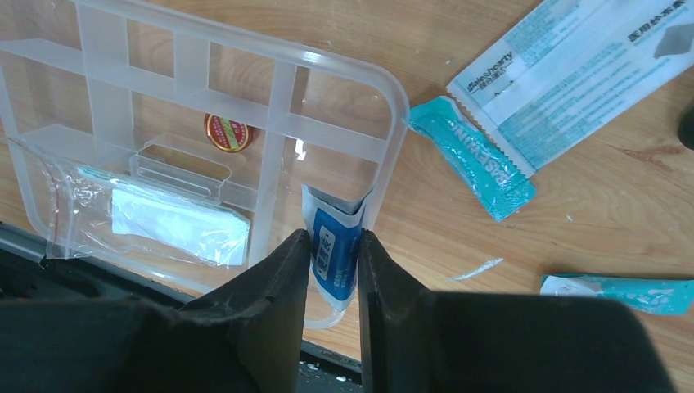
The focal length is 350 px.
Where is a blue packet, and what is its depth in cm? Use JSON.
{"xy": [502, 188], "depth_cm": 17.2}
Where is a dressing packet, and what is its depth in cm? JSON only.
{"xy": [659, 296], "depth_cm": 18.0}
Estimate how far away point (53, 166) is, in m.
0.200
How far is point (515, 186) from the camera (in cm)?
17.0
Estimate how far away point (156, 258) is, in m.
0.235
